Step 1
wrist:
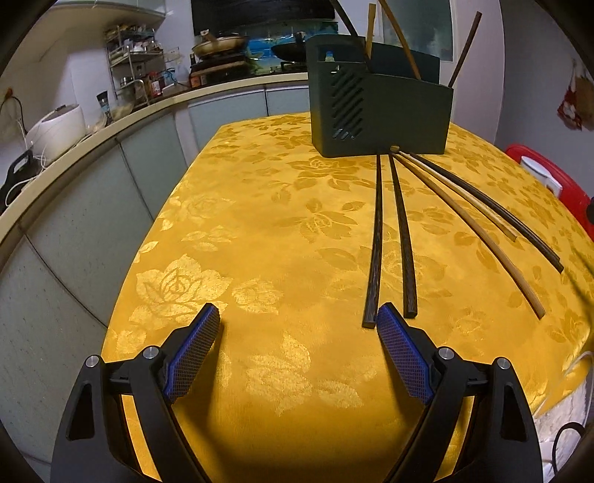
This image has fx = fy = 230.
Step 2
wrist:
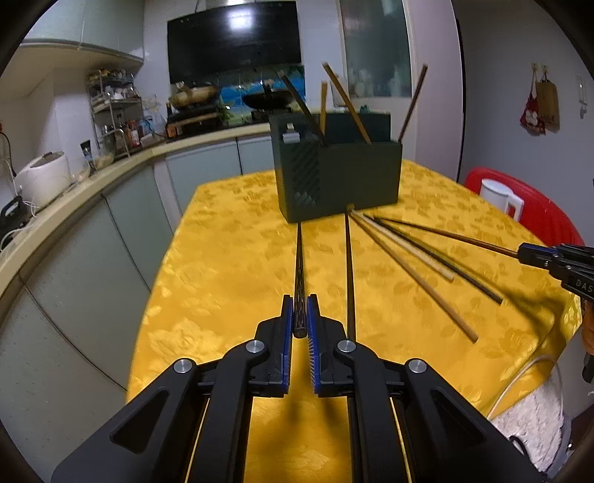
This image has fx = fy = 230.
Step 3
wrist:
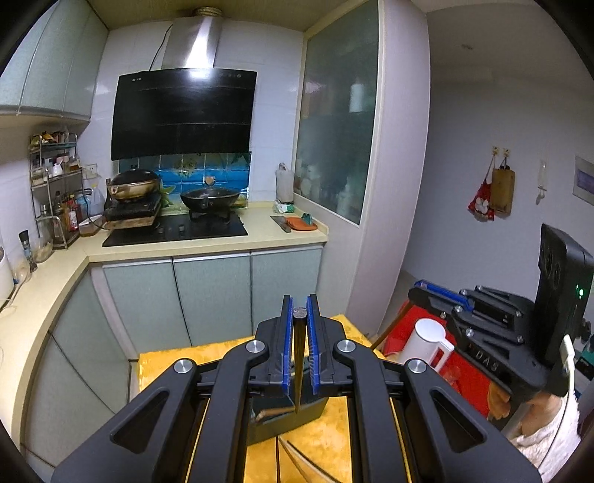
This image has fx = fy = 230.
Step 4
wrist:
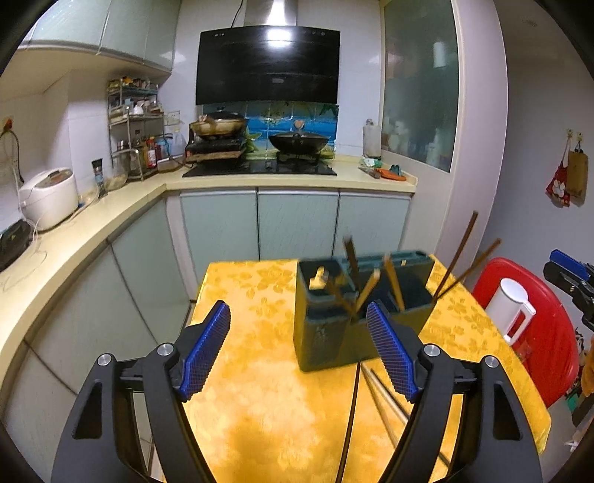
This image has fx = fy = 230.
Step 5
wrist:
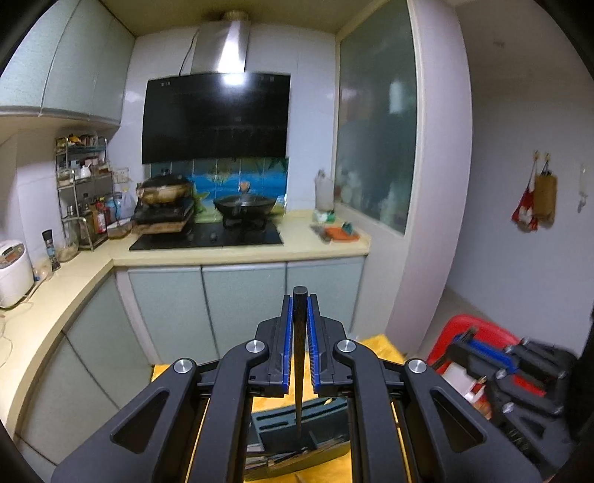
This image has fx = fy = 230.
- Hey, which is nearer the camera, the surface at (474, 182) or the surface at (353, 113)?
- the surface at (353, 113)
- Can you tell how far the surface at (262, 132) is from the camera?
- 114.1 cm
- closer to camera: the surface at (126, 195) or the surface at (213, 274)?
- the surface at (213, 274)
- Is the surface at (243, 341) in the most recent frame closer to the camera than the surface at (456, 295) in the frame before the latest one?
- no
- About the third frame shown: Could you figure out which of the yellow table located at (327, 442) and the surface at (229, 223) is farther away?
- the surface at (229, 223)
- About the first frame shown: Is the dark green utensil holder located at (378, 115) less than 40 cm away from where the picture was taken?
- yes
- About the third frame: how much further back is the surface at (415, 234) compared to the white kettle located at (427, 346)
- 151.0 cm
